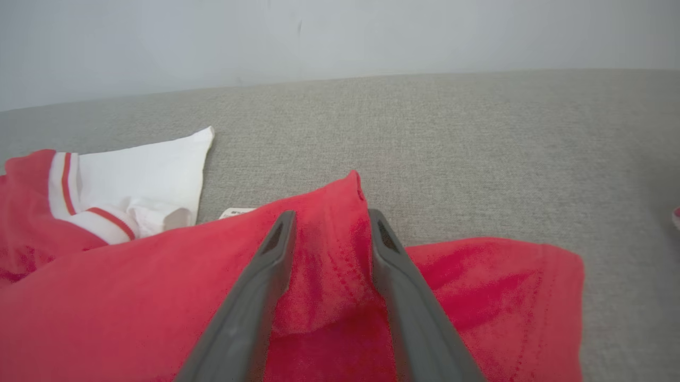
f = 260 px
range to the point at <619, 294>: 9.7 centimetres
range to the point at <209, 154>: 19.0 centimetres
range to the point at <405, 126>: 17.2 centimetres
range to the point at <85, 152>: 22.7 centimetres
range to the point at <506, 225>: 12.0 centimetres
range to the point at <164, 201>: 16.5 centimetres
